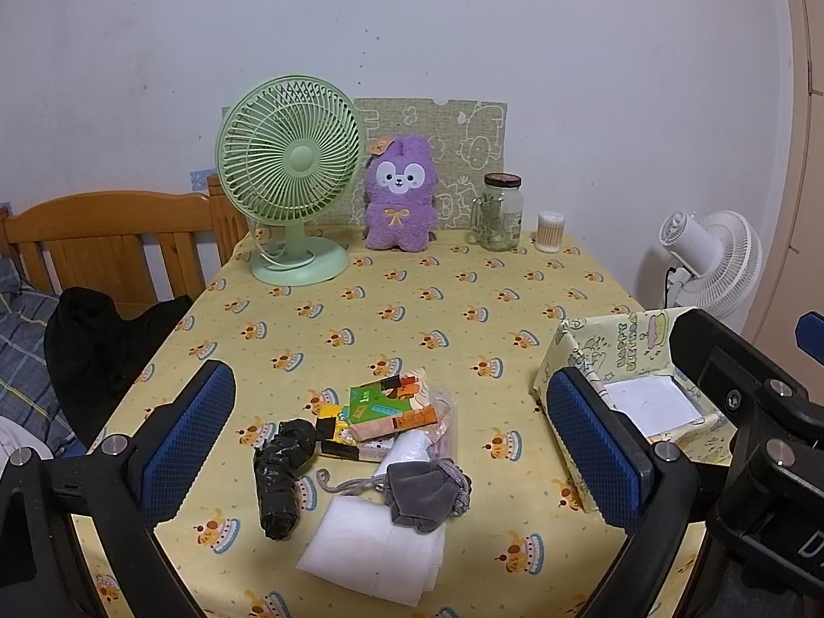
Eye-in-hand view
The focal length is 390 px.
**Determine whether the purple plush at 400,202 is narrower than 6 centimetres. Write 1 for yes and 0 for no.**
0

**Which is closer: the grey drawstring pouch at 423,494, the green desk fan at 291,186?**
grey drawstring pouch

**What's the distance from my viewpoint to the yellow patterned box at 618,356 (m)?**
0.343

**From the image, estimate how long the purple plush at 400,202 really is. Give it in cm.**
22.5

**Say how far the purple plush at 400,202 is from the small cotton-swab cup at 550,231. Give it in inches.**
11.9

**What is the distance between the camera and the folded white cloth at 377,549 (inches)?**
8.1

